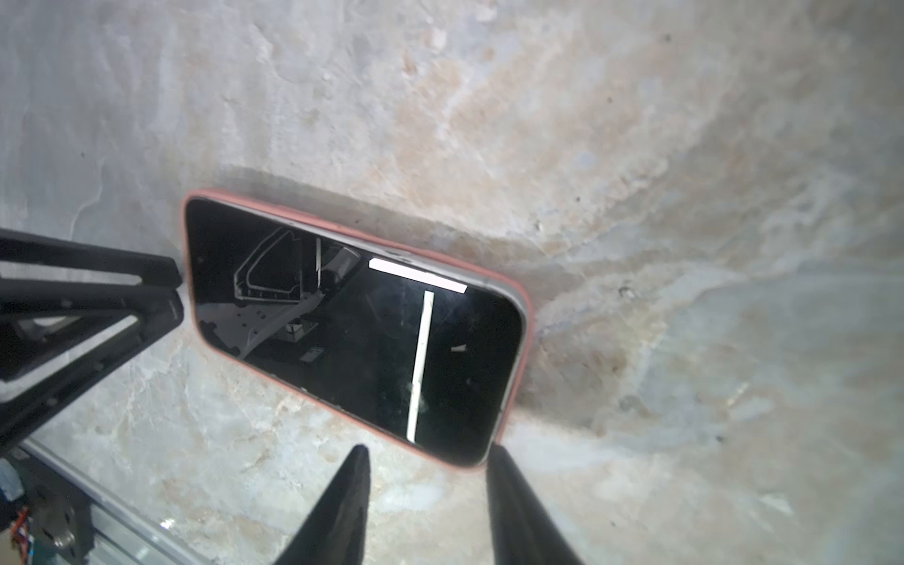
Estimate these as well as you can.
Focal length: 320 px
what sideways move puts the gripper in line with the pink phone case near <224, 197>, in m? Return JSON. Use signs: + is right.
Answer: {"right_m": -0.080}
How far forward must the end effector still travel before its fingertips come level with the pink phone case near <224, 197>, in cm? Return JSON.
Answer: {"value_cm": 6.8}
